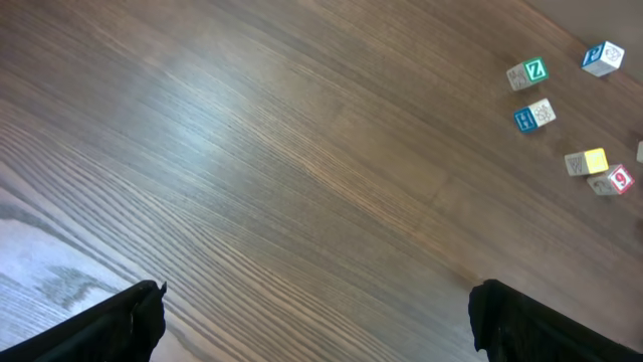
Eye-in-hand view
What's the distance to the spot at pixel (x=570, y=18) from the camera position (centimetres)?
It's roughly 47.5 cm from the lens.

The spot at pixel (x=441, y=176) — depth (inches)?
I'd say 16.8 in.

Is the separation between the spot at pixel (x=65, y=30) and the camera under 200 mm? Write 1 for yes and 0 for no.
0

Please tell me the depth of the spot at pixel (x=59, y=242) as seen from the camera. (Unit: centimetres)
The depth is 35.8 cm.

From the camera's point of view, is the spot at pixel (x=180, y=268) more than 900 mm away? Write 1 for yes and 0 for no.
0

